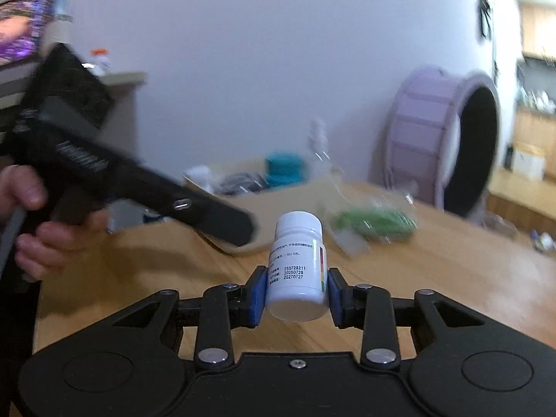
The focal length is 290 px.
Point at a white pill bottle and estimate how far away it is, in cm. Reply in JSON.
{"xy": [298, 261], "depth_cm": 13.5}
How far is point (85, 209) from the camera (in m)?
0.148
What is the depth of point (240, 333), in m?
0.210
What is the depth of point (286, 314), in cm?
12.8
